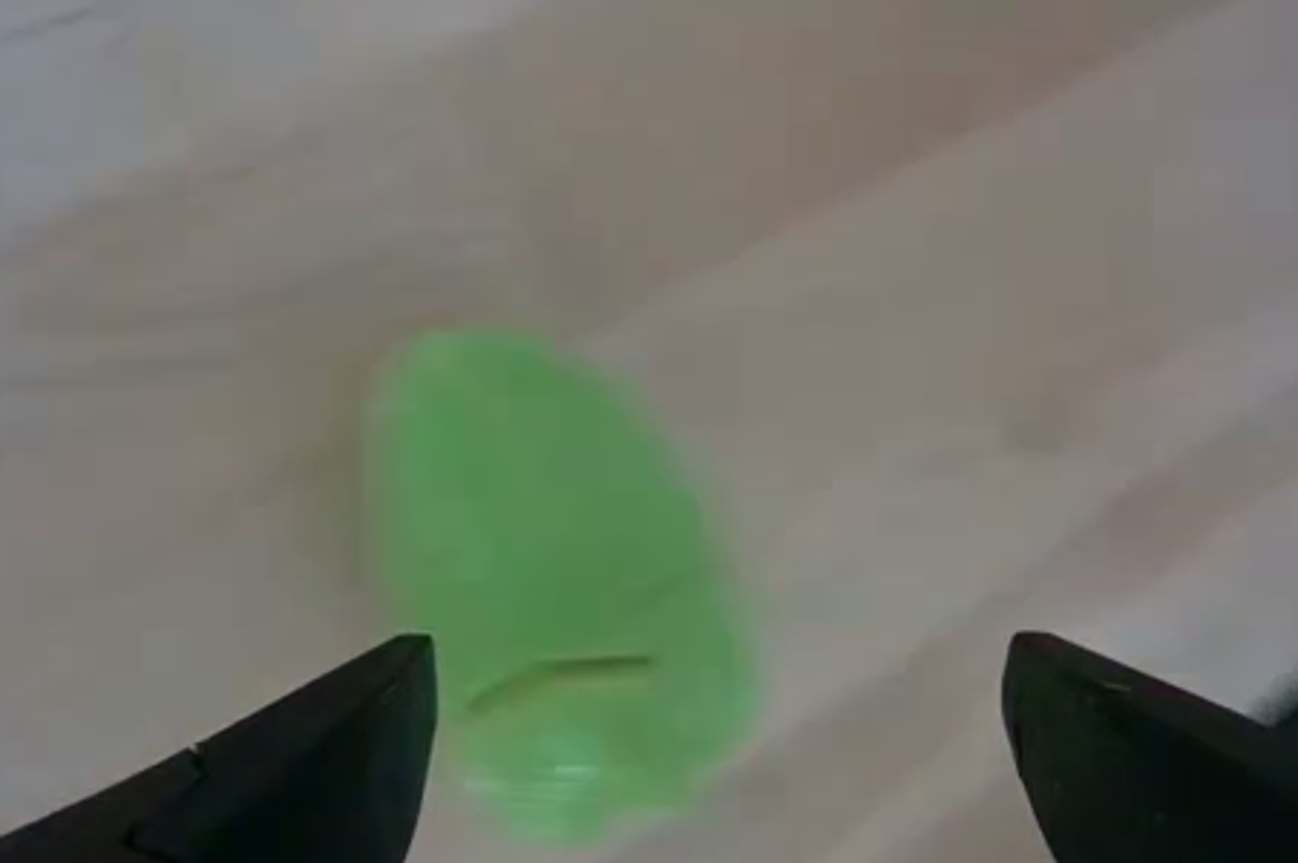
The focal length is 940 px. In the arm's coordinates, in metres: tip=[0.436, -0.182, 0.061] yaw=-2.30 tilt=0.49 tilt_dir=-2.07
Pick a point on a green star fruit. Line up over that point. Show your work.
Green star fruit: at (554, 582)
Where the gripper would land: (522, 556)
Offset right in the picture ≈ 0.006 m
Offset up in the picture ≈ -0.005 m
Picture right, in the arm's axes = (cos(yaw), sin(yaw)) = (cos(-2.30), sin(-2.30)) = (-0.666, -0.746)
Picture up, in the arm's axes = (-sin(yaw), cos(yaw)) = (0.746, -0.666)
Move = offset right × picture right + offset up × picture up = 0.006 × (-0.666, -0.746) + (-0.005) × (0.746, -0.666) = (-0.008, -0.001) m
Target = tip + move = (0.436, -0.182) + (-0.008, -0.001) = (0.428, -0.183) m
Length of the move = √((-0.008)² + (-0.001)²) = 0.008 m
Lined up already (within 0.02 m)? 0.008 < 0.02, so yes
